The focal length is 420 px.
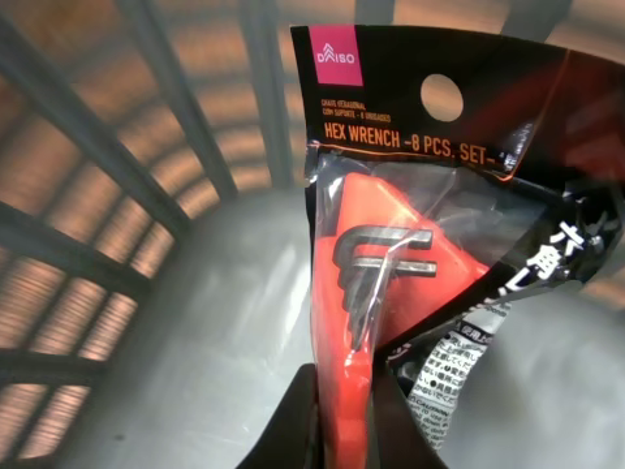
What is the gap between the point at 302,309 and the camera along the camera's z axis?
0.197 meters

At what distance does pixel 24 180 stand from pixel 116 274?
56mm

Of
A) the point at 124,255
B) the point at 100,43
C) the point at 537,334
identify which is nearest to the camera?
the point at 100,43

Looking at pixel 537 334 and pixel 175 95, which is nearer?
pixel 175 95

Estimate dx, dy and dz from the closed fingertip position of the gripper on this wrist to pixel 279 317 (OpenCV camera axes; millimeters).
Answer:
(-22, 4, 101)

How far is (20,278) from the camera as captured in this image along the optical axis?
0.126m

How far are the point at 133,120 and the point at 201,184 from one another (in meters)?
0.048

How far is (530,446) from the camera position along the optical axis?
0.172 m

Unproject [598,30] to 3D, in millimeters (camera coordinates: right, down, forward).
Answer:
(60, -43, 84)

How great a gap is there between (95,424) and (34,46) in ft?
0.479

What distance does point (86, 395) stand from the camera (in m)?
0.172

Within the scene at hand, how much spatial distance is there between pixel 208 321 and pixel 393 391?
135 millimetres

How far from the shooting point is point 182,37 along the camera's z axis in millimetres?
122

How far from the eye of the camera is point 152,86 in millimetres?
133

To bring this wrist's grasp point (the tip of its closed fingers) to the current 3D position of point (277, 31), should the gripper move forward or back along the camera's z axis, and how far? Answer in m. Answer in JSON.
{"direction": "forward", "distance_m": 0.026}

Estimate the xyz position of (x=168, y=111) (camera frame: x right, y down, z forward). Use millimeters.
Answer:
(-47, -41, 143)

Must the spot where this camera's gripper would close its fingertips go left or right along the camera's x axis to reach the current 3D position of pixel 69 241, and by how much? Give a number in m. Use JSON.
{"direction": "left", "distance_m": 0.082}

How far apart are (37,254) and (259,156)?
85 millimetres

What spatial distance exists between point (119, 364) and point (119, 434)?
0.095 feet

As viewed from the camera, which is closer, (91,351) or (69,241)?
(69,241)

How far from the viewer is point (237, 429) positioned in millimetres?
181

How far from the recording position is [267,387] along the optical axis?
186 mm

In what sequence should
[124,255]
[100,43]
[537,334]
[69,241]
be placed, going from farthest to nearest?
[537,334] > [124,255] > [69,241] > [100,43]

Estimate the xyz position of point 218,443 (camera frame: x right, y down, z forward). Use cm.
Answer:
(-3.9, 8.8, 18.0)

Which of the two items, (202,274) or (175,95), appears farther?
(202,274)

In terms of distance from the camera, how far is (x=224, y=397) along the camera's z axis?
185 millimetres

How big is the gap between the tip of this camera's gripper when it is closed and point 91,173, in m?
0.100
